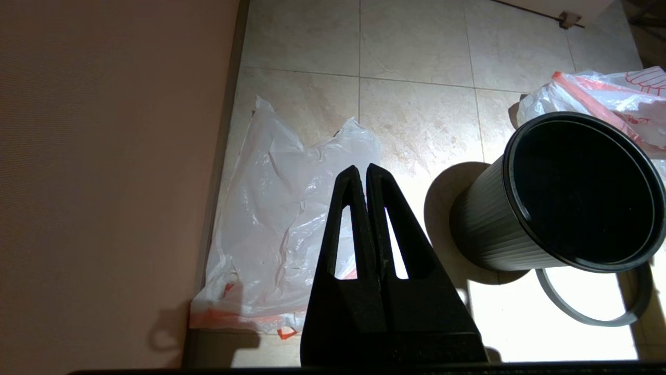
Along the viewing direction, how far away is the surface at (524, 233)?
approximately 0.49 metres
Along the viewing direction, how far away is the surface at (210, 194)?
approximately 0.61 metres
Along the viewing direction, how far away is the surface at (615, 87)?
approximately 0.77 metres
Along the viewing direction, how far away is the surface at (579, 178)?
approximately 0.62 metres
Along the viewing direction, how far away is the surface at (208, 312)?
approximately 0.55 metres
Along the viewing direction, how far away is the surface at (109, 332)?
approximately 0.31 metres
